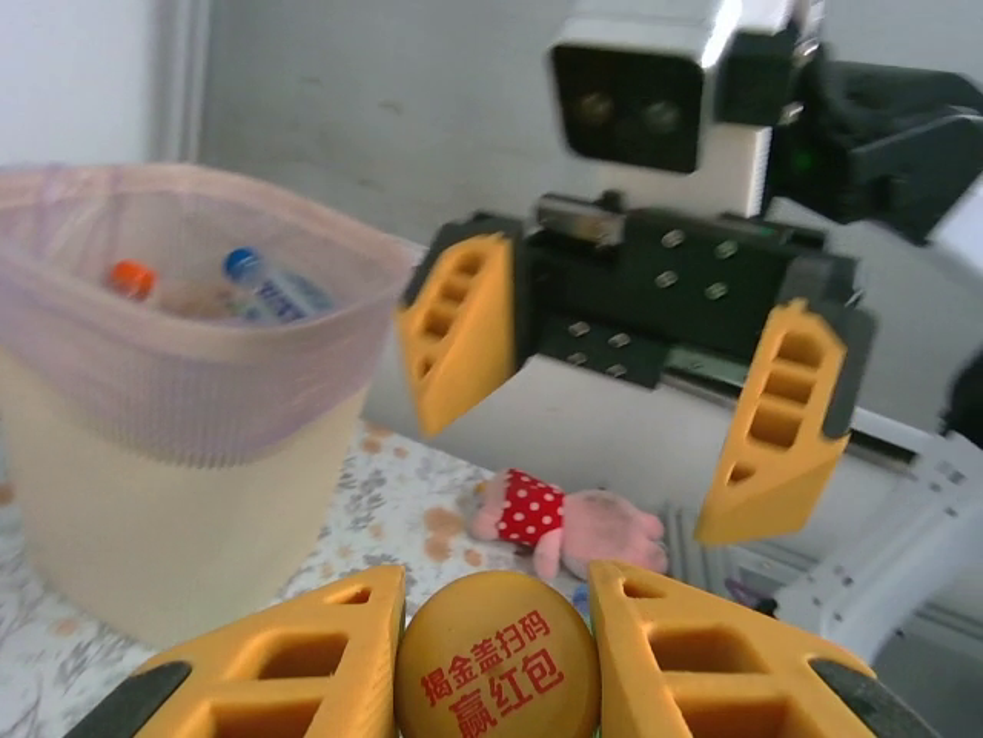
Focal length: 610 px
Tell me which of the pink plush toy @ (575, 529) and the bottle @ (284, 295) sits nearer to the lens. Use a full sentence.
From the camera's viewpoint, the closer of the pink plush toy @ (575, 529) and the bottle @ (284, 295) is the bottle.
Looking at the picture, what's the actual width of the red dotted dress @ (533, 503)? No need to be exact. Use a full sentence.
The red dotted dress @ (533, 503) measures 7 cm across.
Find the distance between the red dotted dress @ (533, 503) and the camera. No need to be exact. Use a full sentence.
The estimated depth of the red dotted dress @ (533, 503) from the camera is 65 cm.
